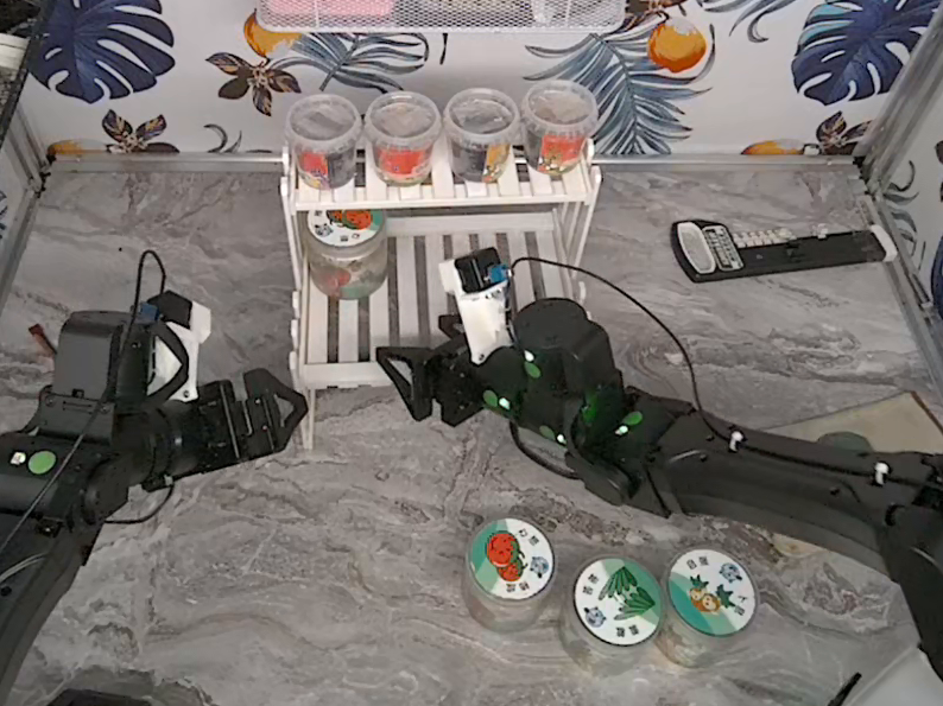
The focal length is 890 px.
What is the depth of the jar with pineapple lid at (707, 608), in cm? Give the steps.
Real size ≈ 7.5 cm
Opposite edges: (665, 599), (749, 616)
Size in the image = √((749 - 665)² + (616 - 599)²) = 86 px
Distance = focal length · real size / size in the image = 890 · 7.5 / 86 = 77.6 cm
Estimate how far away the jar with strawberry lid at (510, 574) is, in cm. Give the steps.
Real size ≈ 8.1 cm
Opposite edges: (464, 574), (555, 574)
Size in the image = 555 - 464 = 91 px
Distance = focal length · real size / size in the image = 890 · 8.1 / 91 = 79.2 cm
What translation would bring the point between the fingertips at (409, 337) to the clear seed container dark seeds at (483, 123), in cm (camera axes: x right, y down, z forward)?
6.8, -19.7, -4.1
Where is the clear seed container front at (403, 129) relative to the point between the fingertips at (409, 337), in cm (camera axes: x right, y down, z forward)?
-0.5, -19.0, -4.6
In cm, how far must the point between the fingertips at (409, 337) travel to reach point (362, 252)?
10.1
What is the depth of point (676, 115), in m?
1.228
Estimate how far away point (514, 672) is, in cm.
82.6
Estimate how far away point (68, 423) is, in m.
0.585
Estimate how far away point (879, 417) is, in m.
0.985
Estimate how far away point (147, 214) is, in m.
1.181
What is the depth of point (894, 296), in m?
1.124
